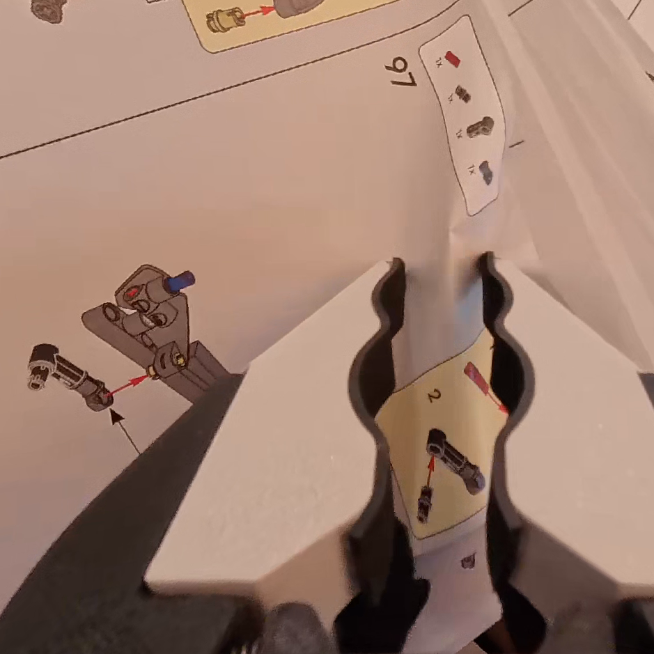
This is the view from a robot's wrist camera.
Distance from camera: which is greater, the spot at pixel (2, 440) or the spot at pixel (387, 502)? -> the spot at pixel (2, 440)
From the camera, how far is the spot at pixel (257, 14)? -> 13.7 centimetres
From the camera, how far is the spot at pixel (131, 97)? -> 13.7 centimetres
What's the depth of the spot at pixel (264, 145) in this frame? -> 14.1 centimetres
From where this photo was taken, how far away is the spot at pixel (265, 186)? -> 14.2 centimetres
